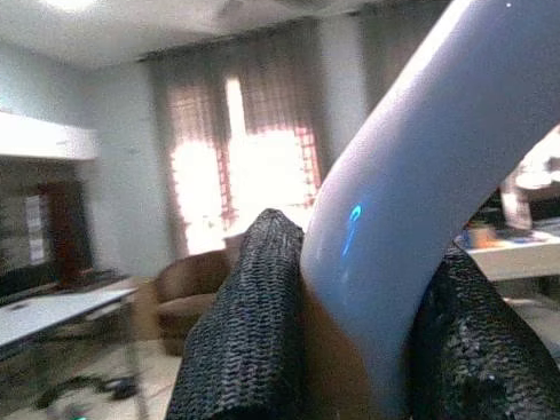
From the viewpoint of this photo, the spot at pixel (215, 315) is seven centimetres away.
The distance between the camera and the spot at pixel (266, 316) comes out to seven centimetres.
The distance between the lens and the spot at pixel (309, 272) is seven centimetres.
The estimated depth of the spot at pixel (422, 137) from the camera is seven centimetres.
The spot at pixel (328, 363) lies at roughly seven centimetres from the camera.
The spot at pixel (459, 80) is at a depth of seven centimetres.
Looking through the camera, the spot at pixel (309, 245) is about seven centimetres away.
